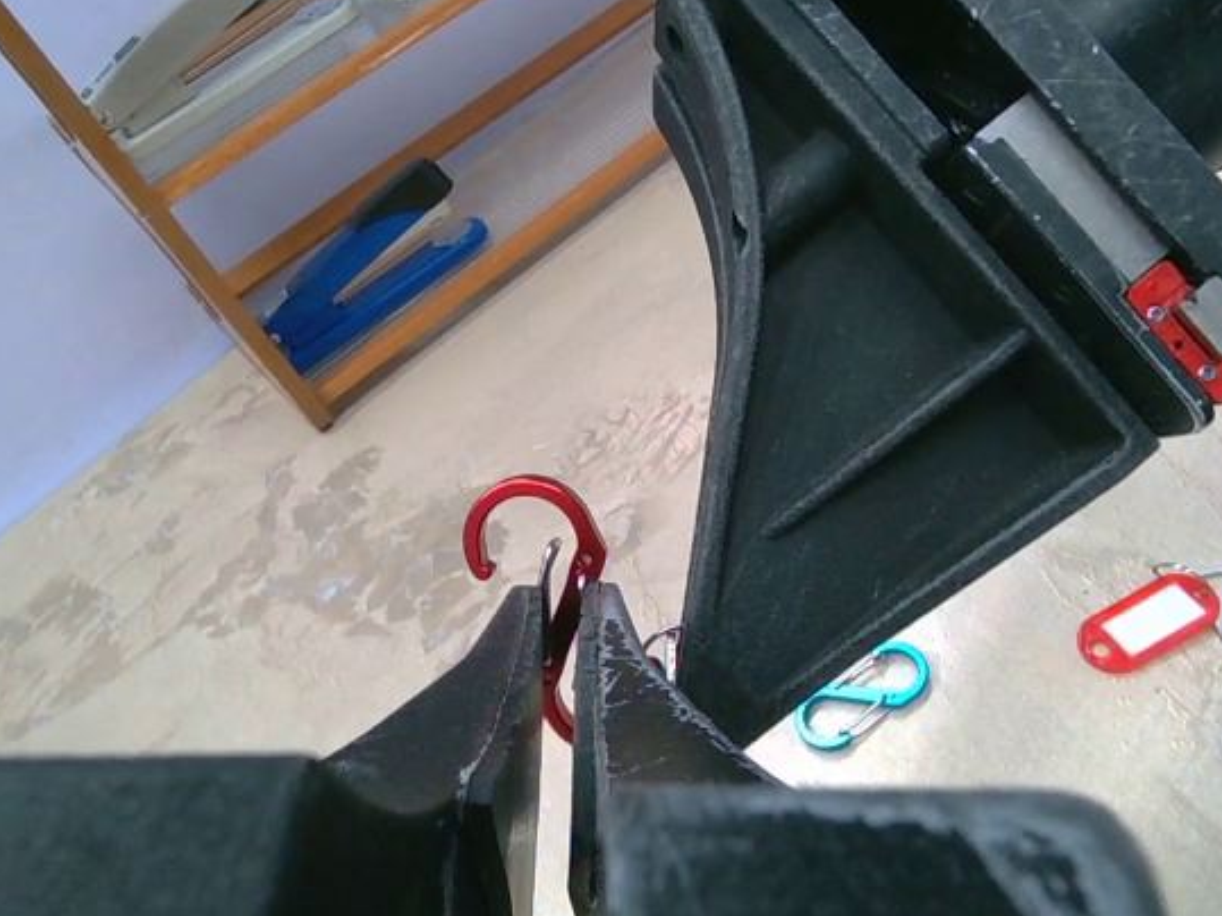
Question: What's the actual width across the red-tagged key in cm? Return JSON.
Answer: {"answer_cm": 2.1}

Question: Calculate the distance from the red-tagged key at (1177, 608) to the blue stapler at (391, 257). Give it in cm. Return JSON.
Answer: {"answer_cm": 45.0}

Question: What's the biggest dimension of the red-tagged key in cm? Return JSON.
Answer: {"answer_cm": 4.9}

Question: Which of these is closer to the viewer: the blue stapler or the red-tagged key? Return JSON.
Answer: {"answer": "red-tagged key"}

